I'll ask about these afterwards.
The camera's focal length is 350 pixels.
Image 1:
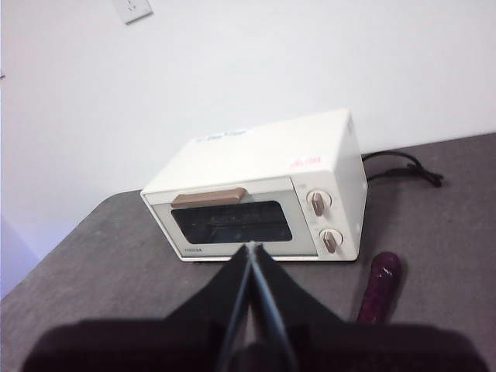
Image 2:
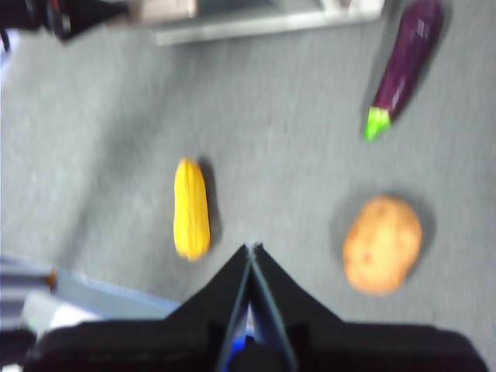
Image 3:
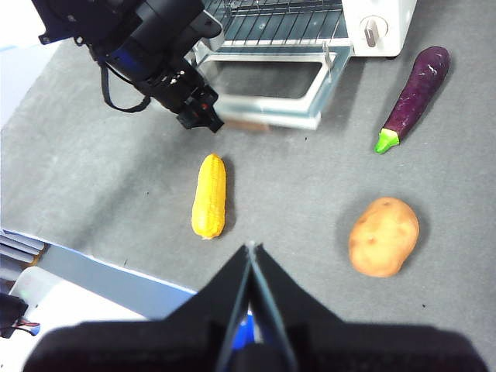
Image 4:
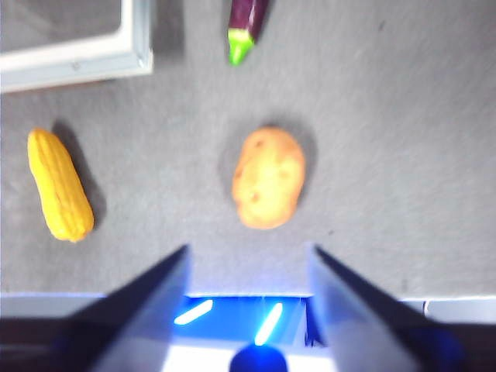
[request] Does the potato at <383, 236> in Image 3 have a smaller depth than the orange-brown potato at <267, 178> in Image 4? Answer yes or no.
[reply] No.
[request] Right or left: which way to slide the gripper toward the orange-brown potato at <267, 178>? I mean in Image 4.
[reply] Right.
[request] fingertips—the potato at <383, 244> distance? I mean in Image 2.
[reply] Approx. 218 mm.
